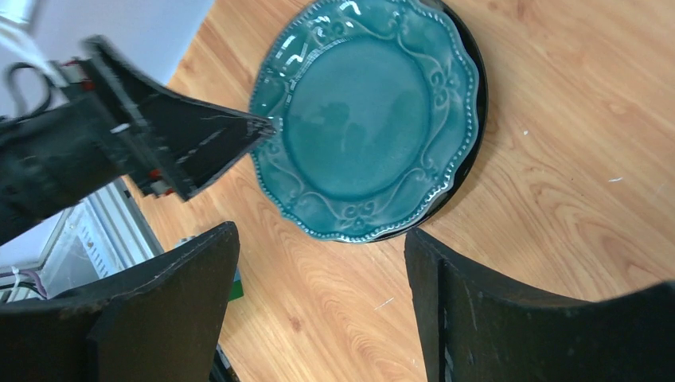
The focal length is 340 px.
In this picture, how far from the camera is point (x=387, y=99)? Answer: ~10.8 inches
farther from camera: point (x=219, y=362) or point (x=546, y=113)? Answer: Point (x=219, y=362)
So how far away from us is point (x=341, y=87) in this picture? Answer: ~11.6 inches
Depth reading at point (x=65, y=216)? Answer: ~22.7 inches
